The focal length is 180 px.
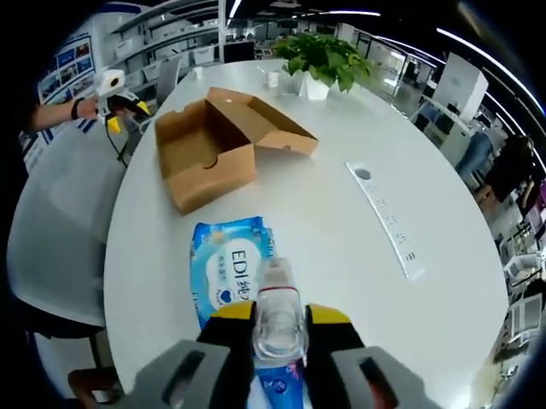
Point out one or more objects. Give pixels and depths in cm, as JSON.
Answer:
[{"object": "long white power strip", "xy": [386, 223], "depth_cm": 31.2}]

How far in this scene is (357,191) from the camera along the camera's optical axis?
1.140ft

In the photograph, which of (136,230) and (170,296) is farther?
(136,230)

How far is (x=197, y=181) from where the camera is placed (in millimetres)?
254

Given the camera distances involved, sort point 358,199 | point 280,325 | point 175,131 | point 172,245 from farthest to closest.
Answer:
point 175,131
point 358,199
point 172,245
point 280,325

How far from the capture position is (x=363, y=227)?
0.305 meters

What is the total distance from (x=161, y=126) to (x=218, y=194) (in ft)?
0.944

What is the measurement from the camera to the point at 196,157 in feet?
1.195

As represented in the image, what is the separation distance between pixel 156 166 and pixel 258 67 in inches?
42.76

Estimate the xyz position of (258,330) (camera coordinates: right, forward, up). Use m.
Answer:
(-0.012, 0.079, -0.057)

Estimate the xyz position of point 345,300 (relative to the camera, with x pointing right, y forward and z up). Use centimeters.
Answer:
(9.7, 23.7, -12.1)

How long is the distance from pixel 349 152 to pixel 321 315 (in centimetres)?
42.5

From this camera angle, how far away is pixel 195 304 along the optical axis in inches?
7.63

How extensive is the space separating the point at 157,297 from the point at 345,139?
0.564 meters

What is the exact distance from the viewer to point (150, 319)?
0.193 meters

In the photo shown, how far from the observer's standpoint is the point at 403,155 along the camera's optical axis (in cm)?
45.1

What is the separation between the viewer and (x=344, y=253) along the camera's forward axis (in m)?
0.276

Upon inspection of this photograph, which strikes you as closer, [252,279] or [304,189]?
[252,279]
